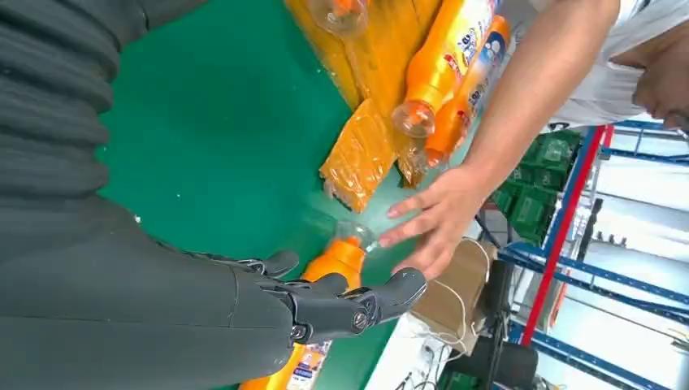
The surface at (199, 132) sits thirty-two centimetres from the camera.
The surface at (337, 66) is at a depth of forty-two centimetres.
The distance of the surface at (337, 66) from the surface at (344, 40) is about three centimetres.
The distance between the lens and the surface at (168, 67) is twenty-eight centimetres.
